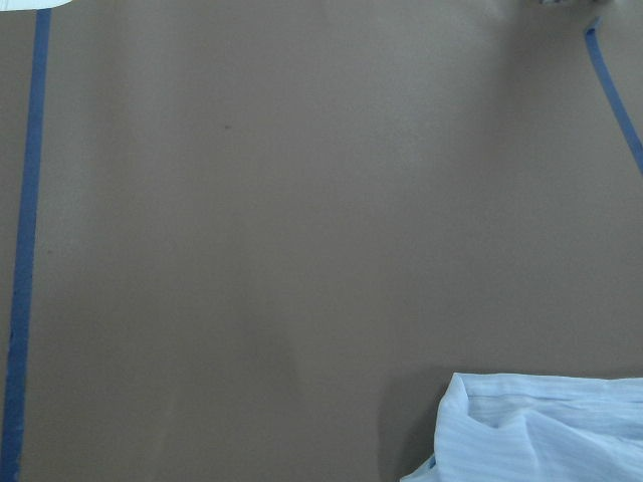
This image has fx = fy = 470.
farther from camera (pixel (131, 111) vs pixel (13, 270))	Pixel (131, 111).
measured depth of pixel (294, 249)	280mm.
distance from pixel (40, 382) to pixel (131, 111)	173mm.
